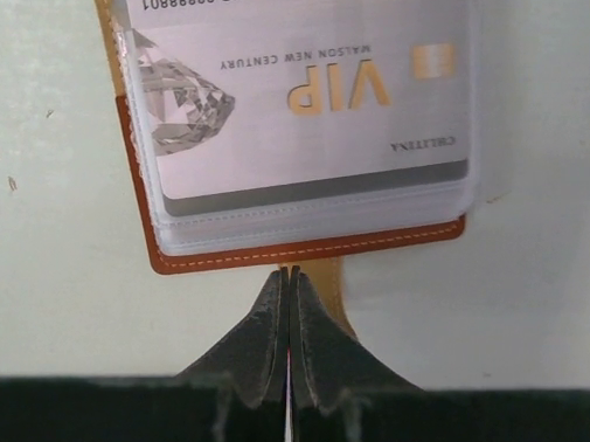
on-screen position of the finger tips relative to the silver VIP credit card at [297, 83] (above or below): below
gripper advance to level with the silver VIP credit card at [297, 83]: 2.9 centimetres
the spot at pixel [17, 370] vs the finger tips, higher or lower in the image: lower
